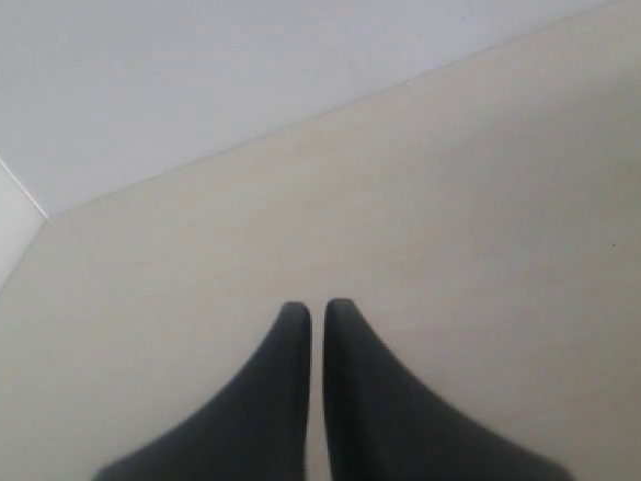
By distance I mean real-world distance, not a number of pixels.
how far between point (129,404) and point (35,401)
Tell me briefly.
Answer: Just about 10.6 centimeters.
Can you tell how far point (525,165) is from the camera? Tell me briefly.
Answer: Approximately 44.2 centimeters.
Depth to point (403,230), please. Tell me briefly.
Answer: About 43.8 centimeters from the camera.
